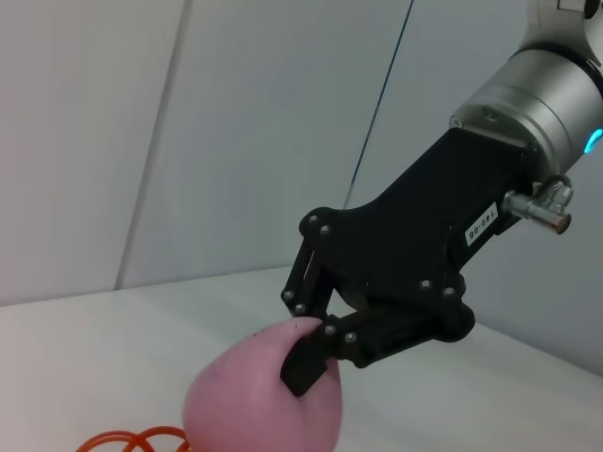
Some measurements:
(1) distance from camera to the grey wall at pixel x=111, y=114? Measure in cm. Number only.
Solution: 51.9
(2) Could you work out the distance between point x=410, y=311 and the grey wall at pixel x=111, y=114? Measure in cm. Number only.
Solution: 34.2
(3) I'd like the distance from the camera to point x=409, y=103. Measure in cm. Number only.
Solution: 89.4
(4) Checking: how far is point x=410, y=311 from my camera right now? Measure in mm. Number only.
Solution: 254
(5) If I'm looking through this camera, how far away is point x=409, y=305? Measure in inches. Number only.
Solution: 10.0
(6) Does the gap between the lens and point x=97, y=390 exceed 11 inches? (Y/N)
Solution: Y.
